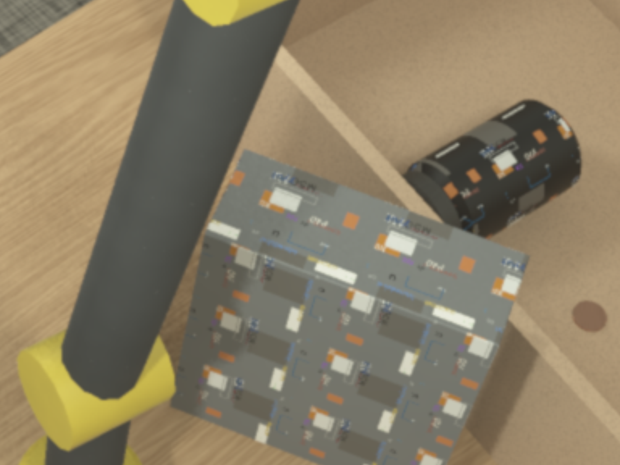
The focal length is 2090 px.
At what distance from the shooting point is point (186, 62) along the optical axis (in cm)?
74.9

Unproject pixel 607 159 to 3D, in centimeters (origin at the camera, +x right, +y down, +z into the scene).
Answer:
(19.3, -4.8, 136.4)

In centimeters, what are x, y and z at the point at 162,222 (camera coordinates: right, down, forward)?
(-6.0, -0.4, 85.1)

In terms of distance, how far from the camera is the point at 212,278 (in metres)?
1.096

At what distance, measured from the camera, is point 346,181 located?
121.6cm

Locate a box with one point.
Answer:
(341, 326)

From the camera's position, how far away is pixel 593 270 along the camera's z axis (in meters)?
1.313

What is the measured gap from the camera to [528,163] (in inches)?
50.26

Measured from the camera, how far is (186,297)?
1.260 meters

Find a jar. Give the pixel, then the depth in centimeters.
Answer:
(499, 170), 126.7 centimeters

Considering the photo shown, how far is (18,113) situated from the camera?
4.318ft

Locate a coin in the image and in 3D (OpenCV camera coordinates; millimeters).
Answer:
[590, 315], at (172, 51, 1291)

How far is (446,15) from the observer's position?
1411 millimetres
